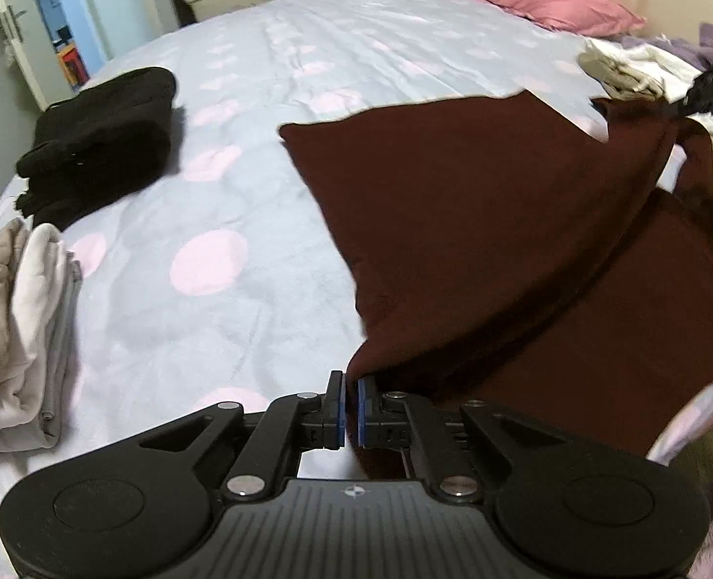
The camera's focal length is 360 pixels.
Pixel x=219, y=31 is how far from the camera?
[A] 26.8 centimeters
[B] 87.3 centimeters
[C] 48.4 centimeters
[B]
